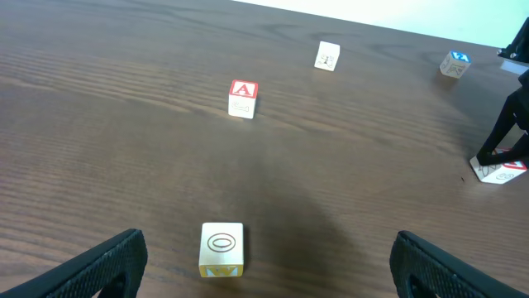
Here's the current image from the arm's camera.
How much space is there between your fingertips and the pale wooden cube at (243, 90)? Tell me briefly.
About 22.6 centimeters.
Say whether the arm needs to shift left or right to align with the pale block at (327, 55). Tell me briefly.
right
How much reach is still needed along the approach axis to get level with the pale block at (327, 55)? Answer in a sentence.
The pale block at (327, 55) is 34.4 centimeters ahead.
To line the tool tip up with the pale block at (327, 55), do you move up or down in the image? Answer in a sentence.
Move the hand up.
